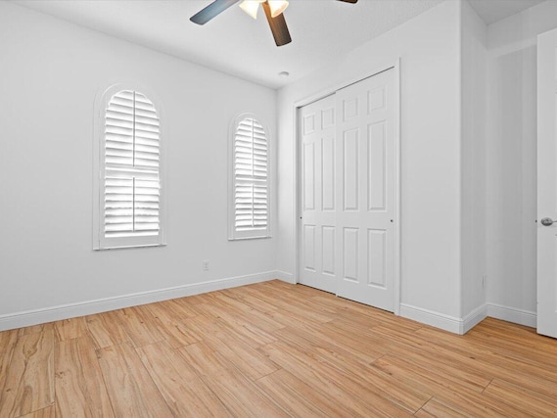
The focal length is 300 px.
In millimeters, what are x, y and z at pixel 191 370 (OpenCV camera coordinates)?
(-583, 1078, 2009)

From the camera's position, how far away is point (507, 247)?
2947 millimetres

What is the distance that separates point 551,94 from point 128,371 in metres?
3.85

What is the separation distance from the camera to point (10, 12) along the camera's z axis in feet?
8.74

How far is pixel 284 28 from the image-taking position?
2.29 m

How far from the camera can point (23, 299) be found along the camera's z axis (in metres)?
2.71

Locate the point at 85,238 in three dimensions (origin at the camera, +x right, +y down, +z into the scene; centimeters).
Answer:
(-194, 30, 301)

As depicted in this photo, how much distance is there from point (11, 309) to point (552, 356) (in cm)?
437

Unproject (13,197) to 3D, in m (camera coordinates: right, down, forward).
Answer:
(-2.37, -0.11, 2.66)

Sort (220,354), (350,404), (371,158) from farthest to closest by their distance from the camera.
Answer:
1. (371,158)
2. (220,354)
3. (350,404)

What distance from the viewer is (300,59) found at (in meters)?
3.74

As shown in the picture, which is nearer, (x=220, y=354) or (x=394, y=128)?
(x=220, y=354)

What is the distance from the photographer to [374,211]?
3336mm

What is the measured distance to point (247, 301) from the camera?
3510 mm

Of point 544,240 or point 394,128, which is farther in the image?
point 394,128

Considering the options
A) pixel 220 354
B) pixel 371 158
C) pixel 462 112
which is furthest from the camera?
pixel 371 158

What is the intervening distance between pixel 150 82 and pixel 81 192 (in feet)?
4.74

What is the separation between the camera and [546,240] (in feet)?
8.36

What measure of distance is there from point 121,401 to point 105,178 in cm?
220

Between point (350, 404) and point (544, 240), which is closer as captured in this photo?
point (350, 404)

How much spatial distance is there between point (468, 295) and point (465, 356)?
694mm

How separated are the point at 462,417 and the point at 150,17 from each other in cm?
386

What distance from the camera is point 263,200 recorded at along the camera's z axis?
451 cm
